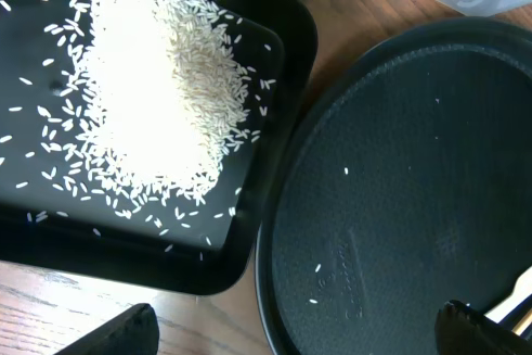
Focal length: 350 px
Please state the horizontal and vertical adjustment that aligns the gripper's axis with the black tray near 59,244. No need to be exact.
left by 149 mm and down by 51 mm
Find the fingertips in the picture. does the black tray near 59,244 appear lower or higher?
higher
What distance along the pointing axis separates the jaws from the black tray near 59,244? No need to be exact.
about 111 mm
